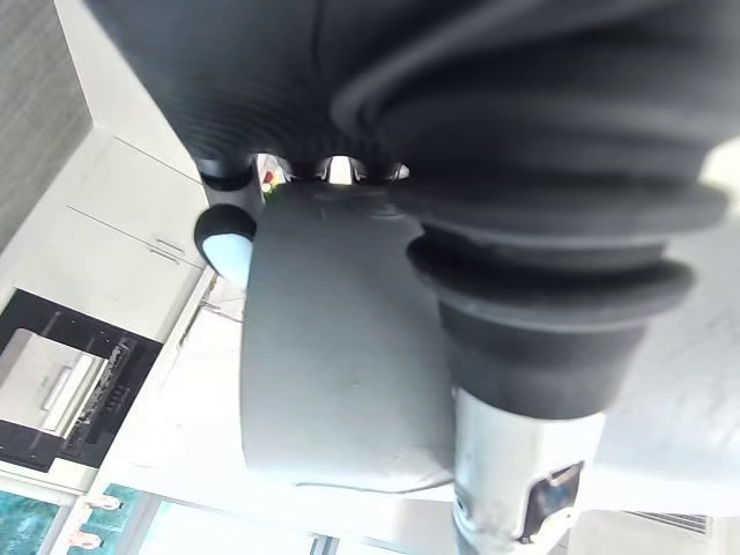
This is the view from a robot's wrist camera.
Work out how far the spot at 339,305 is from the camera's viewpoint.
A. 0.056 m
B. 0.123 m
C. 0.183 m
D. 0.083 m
D

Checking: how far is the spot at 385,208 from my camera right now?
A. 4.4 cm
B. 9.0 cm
B

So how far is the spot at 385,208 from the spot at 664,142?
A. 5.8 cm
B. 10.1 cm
A

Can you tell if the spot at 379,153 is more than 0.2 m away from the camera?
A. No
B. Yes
A

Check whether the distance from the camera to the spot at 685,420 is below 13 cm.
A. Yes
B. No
A

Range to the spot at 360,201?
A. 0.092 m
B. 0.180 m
A

